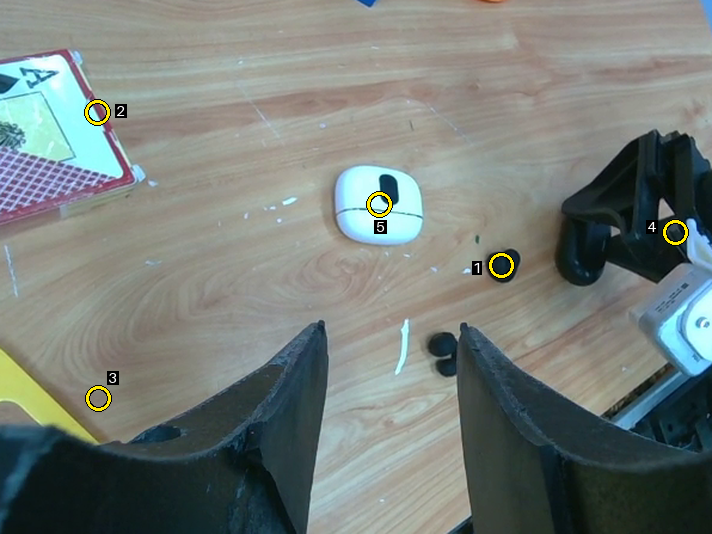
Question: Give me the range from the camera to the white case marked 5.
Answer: Along the camera's viewing axis, the white case marked 5 is 290 mm out.

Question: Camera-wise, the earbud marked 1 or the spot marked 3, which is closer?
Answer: In this photo, of the earbud marked 1 and the spot marked 3, the one closer to the camera is the spot marked 3.

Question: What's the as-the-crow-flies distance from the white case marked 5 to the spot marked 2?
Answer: The segment joining the white case marked 5 and the spot marked 2 has a length of 142 mm.

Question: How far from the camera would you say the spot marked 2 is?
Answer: The camera is separated from the spot marked 2 by 239 mm.

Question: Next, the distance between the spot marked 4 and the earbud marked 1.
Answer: Taking depth into account, the spot marked 4 and the earbud marked 1 are 107 mm apart.

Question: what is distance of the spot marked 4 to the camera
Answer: The camera depth at the spot marked 4 is 268 mm.

